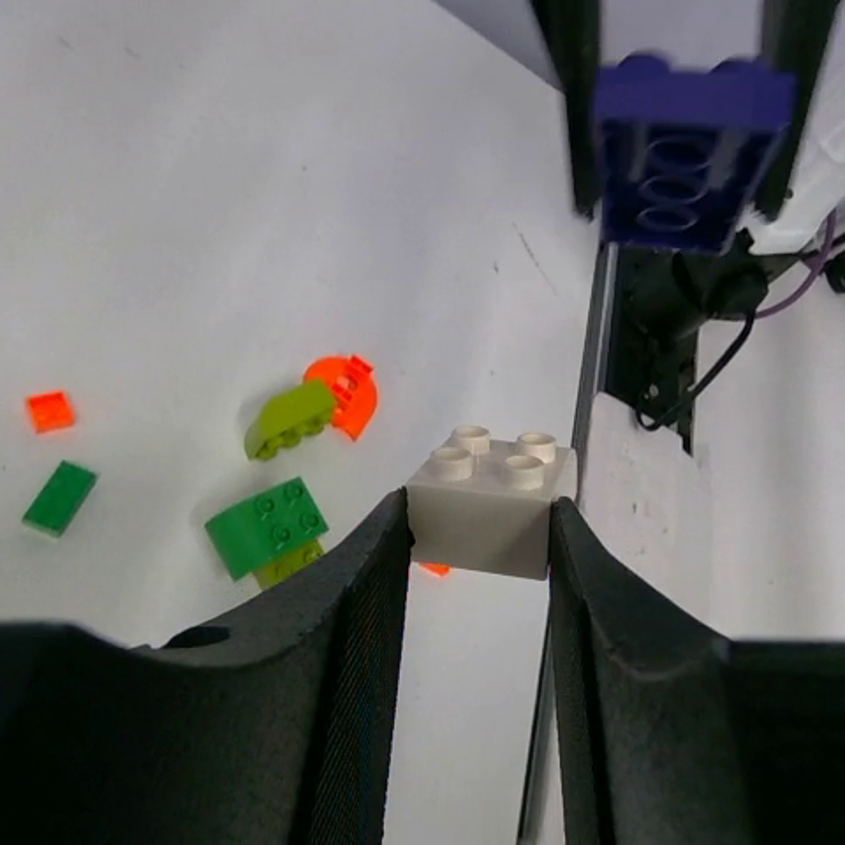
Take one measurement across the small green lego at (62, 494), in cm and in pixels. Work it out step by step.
True size ≈ 3.2 cm
Edge pixels: (40, 529), (81, 467)
Size in the image = √((81 - 40)² + (529 - 467)²) = 74 px
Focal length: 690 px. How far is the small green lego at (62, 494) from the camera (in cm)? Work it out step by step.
Distance = focal length × true size / size in the image = 690 × 3.2 / 74 = 29.8 cm
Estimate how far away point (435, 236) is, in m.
0.519
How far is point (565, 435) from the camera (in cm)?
51.1
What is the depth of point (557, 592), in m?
0.119
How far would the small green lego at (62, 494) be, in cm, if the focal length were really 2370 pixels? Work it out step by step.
Distance = focal length × true size / size in the image = 2370 × 3.2 / 74 = 102.5 cm
